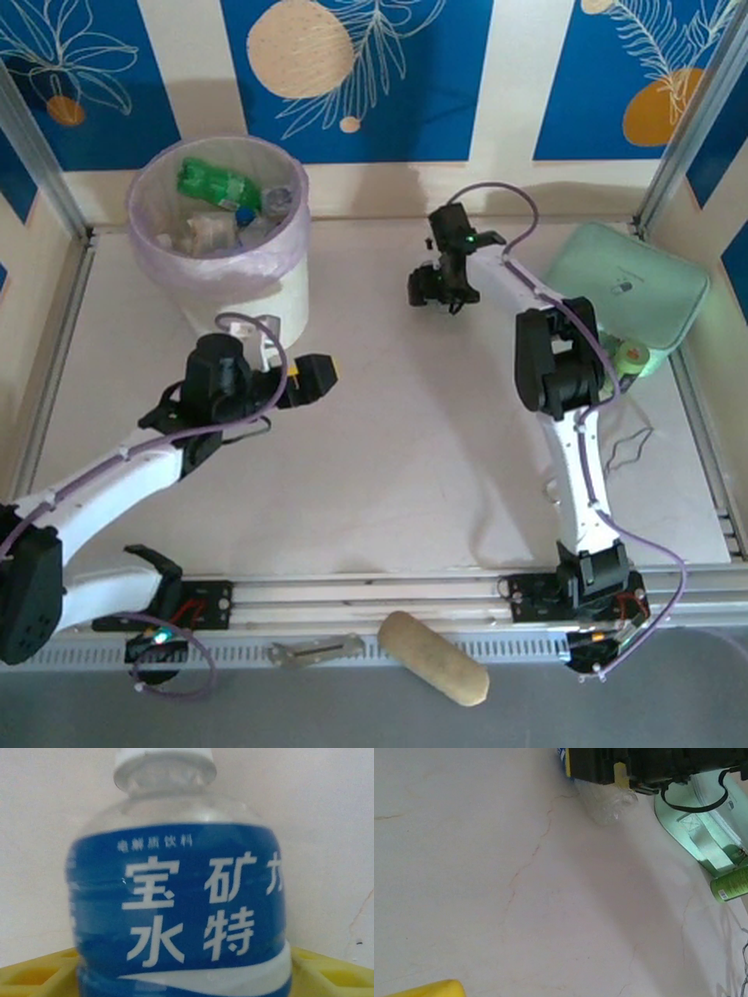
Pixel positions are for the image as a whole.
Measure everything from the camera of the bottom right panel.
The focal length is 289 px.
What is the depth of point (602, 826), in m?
0.399
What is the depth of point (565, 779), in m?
0.381
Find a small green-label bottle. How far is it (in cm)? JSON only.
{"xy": [744, 880], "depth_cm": 51.4}
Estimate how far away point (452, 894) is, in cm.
23.0
